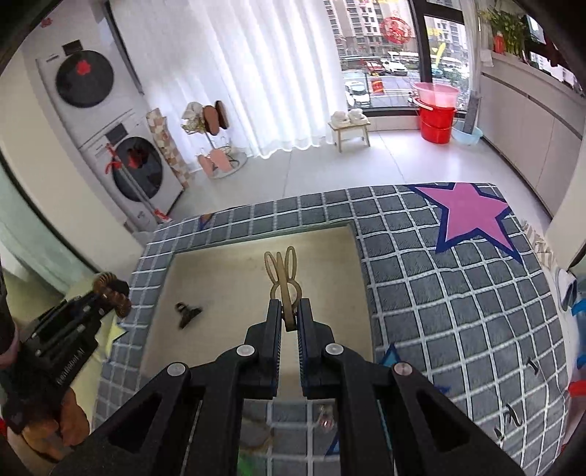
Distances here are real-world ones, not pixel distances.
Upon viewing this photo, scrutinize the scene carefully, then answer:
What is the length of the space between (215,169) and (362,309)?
1818 mm

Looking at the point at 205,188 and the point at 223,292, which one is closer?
the point at 223,292

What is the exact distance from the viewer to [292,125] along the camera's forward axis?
157.3 cm

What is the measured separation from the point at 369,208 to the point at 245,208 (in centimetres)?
22.4

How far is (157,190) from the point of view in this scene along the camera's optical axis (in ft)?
4.864

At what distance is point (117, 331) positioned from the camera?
0.319m

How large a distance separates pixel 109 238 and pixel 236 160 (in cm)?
127.2

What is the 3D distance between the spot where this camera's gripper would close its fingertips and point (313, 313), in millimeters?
134

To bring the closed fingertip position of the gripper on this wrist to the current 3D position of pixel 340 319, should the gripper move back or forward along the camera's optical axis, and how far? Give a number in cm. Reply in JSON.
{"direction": "forward", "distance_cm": 11.3}

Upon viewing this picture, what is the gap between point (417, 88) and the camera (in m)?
1.118

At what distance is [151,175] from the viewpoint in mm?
1416

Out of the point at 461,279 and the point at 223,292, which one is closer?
the point at 461,279

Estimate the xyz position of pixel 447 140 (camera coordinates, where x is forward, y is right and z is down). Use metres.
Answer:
(1.284, 1.258, -0.859)

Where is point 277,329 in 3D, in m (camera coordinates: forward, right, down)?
(0.090, -0.004, 0.033)

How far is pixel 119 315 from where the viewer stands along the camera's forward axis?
0.146 metres

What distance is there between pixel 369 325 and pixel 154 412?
204 mm

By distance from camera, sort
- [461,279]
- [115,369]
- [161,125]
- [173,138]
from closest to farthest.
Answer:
[461,279]
[115,369]
[161,125]
[173,138]

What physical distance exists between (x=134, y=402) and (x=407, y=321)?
254 millimetres

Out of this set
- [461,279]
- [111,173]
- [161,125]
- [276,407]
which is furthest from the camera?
[161,125]

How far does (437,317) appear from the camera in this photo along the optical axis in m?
0.208

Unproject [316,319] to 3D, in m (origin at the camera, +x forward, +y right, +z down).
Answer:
(0.250, 0.034, 0.080)

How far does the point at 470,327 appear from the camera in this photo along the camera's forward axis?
7.22 inches

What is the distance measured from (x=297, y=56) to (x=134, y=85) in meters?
1.414

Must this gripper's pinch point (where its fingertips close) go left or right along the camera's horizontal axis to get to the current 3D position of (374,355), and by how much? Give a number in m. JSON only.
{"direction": "right", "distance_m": 0.080}

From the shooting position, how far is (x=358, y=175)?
130.5 centimetres

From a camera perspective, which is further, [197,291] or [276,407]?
[197,291]

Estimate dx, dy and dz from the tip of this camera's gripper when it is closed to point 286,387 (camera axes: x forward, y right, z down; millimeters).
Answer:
(80, -1, 111)
